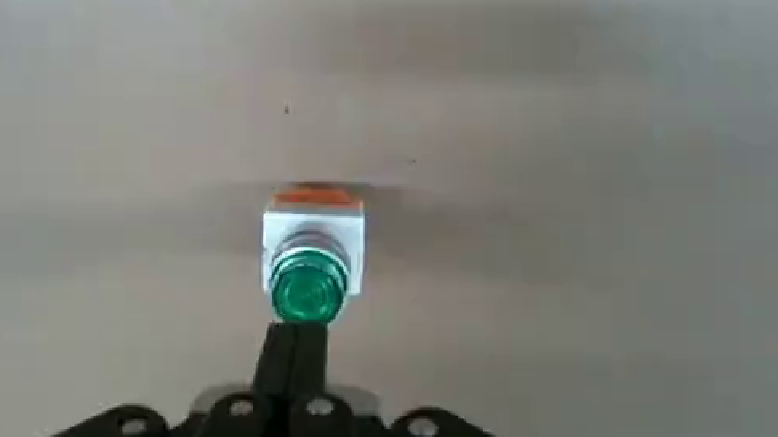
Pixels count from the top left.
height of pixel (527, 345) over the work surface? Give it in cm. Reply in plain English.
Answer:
Pixel (527, 345) is 0.0 cm above the work surface.
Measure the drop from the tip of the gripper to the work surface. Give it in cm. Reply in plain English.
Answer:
To bring its tips level with the work surface, the hand must descend 11.3 cm.
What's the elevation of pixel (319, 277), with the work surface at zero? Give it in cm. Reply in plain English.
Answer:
Pixel (319, 277) is 6.8 cm above the work surface.
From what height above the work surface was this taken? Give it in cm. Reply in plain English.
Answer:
The lens's height over the work surface is 25.3 cm.
